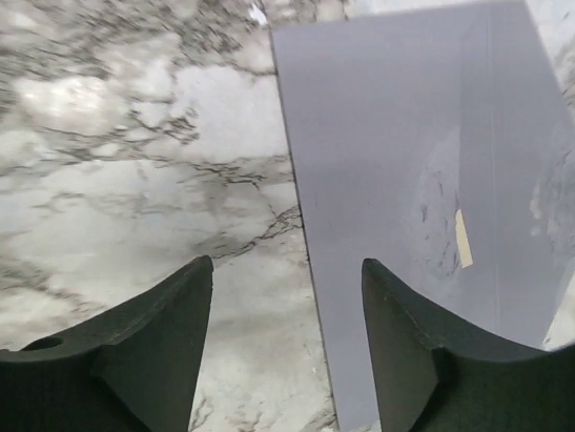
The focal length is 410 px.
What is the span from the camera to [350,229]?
8.29 inches

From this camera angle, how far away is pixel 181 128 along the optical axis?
0.18 metres

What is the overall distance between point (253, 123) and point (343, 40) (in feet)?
0.18

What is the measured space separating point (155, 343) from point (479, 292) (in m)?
0.21

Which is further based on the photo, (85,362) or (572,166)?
(572,166)

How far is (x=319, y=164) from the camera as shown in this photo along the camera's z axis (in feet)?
0.65

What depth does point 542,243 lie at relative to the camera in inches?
9.68

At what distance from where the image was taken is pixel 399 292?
0.11 m

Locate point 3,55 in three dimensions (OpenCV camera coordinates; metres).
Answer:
(-0.107, -0.061, 0.158)

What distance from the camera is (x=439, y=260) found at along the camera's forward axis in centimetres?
22.9

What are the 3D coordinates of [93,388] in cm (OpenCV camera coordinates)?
(-3.1, 2.8, 6.7)

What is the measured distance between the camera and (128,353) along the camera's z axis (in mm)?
80

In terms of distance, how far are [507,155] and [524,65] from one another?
4.8cm

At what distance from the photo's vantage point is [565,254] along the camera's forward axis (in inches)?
9.94

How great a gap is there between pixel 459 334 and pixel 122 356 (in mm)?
64

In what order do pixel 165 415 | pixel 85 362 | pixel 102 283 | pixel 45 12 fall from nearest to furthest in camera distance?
pixel 85 362, pixel 165 415, pixel 45 12, pixel 102 283

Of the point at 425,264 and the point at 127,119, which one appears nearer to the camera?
the point at 127,119

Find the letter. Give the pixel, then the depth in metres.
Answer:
(464, 239), 0.230 metres
